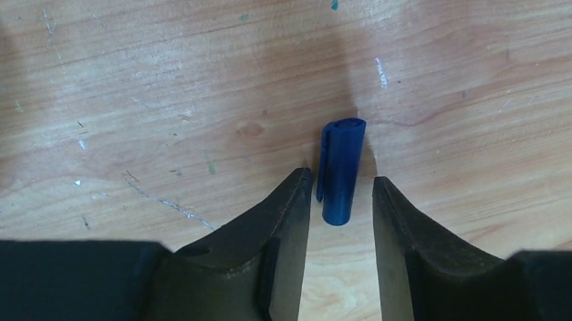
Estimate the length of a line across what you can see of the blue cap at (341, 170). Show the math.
Real size ≈ 1.4 cm
Endpoints: (319, 167), (357, 173)
Size in pixels = √((357 − 319)² + (173 − 167)²) = 38 px
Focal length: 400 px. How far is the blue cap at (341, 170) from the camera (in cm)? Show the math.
Distance from the camera = focal length × real size ÷ size in pixels = 400 × 1.4 ÷ 38 = 14.7 cm
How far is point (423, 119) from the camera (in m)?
0.149
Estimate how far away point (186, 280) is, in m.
0.043
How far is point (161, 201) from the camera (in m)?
0.147
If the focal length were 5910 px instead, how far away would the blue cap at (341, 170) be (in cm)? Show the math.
Distance from the camera = focal length × real size ÷ size in pixels = 5910 × 1.4 ÷ 38 = 217.7 cm
